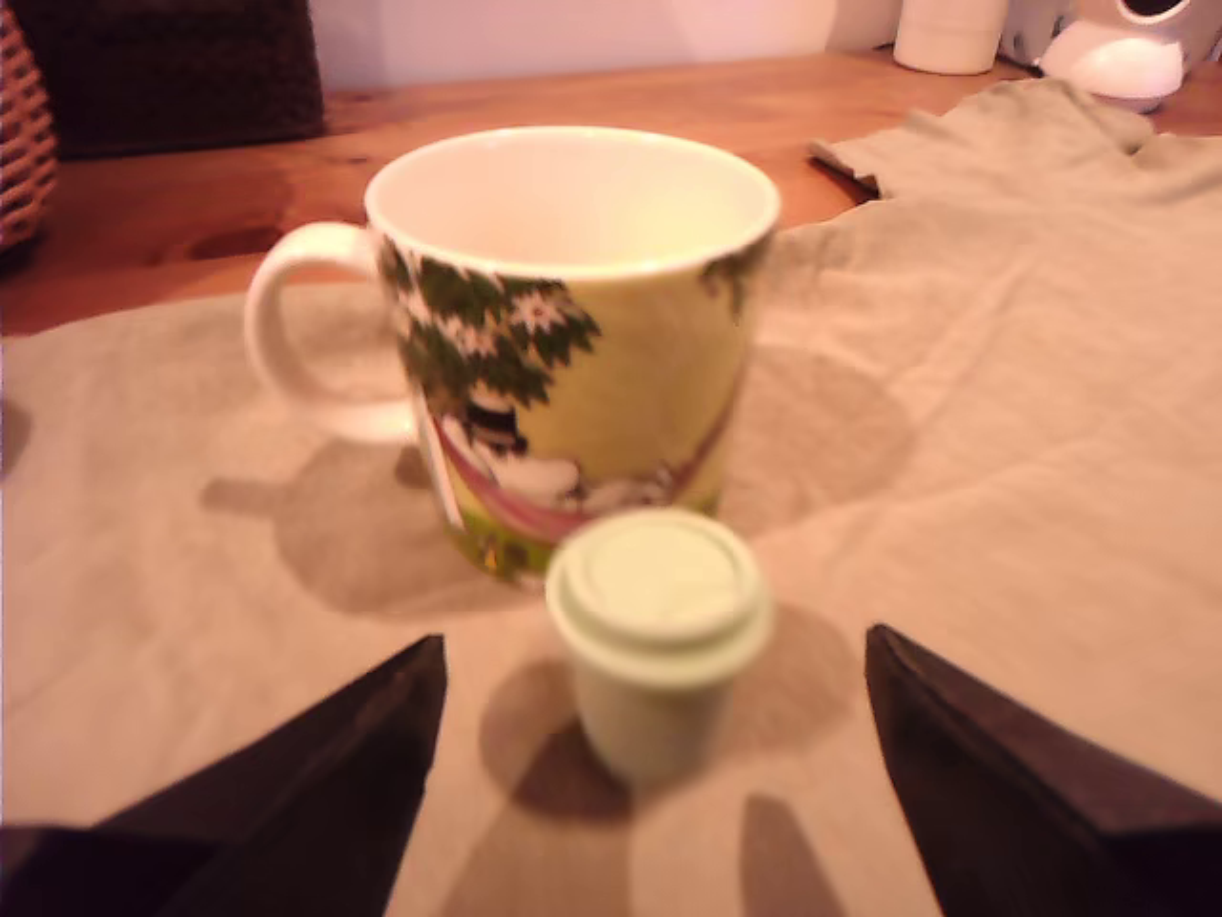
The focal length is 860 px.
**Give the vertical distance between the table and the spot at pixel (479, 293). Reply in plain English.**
The spot at pixel (479, 293) is 7.6 centimetres above the table.

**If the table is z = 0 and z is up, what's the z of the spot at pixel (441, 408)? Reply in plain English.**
Measured up from the table, the spot at pixel (441, 408) is at 4.7 centimetres.

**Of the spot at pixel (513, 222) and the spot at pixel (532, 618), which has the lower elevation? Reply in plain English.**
Of the spot at pixel (513, 222) and the spot at pixel (532, 618), the spot at pixel (532, 618) is lower.

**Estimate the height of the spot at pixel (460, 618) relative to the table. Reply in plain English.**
The spot at pixel (460, 618) is 0.0 centimetres above the table.

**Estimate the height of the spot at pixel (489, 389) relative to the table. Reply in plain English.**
Measured up from the table, the spot at pixel (489, 389) is at 5.6 centimetres.

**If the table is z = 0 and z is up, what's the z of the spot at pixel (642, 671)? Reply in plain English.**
Measured up from the table, the spot at pixel (642, 671) is at 4.0 centimetres.

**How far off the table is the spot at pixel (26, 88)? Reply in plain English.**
Relative to the table, the height of the spot at pixel (26, 88) is 5.8 centimetres.

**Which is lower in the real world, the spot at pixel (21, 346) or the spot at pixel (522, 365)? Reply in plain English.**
Of the spot at pixel (21, 346) and the spot at pixel (522, 365), the spot at pixel (21, 346) is lower.

